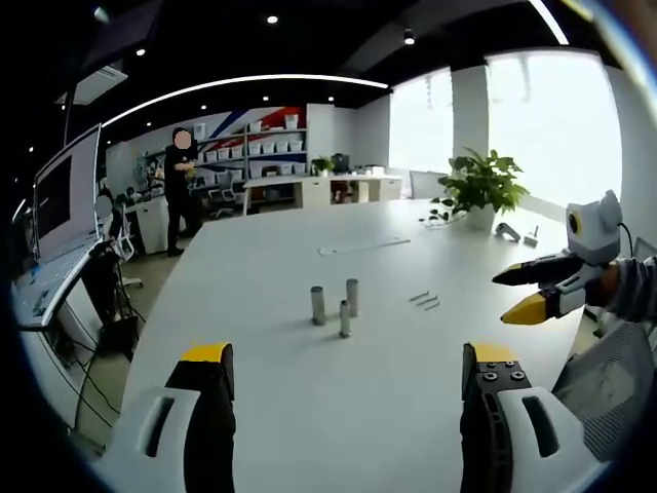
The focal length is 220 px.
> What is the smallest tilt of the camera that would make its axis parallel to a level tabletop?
roughly 22 degrees
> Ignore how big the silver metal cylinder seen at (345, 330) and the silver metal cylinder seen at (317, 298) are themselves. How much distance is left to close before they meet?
roughly 3.0 cm
